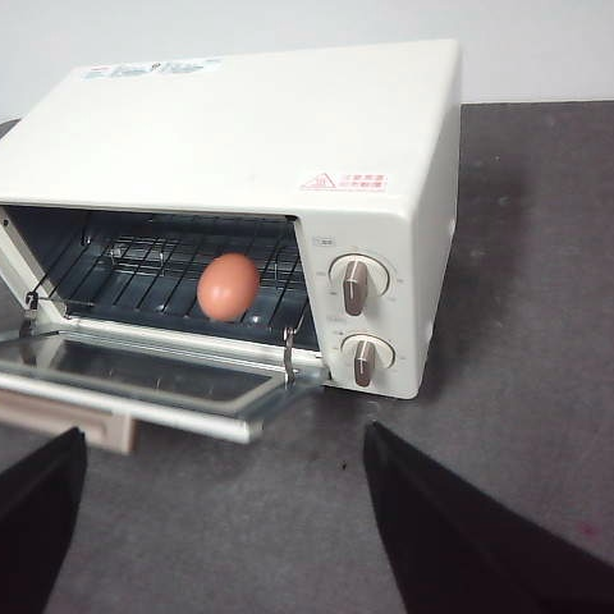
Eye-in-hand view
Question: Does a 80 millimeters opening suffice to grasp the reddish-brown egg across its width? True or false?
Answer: true

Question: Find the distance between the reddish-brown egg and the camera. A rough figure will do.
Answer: The reddish-brown egg sits about 418 millimeters away.

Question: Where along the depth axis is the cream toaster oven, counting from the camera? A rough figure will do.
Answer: I'd estimate 406 millimeters.

